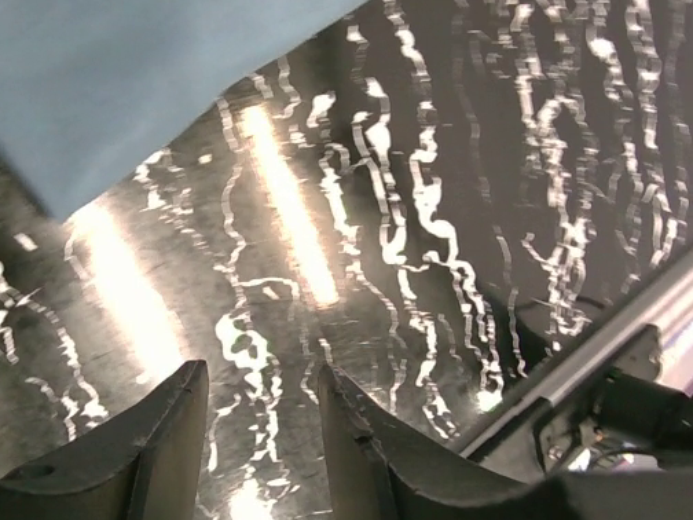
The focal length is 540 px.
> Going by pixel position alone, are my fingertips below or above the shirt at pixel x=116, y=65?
In the photo, the fingertips are below the shirt at pixel x=116, y=65.
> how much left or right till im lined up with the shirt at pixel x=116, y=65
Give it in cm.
Something like 7.2 centimetres left.
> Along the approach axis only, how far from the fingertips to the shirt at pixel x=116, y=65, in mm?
Close to 169 millimetres.
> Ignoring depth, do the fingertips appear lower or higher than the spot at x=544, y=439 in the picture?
In the picture, the fingertips appear higher than the spot at x=544, y=439.
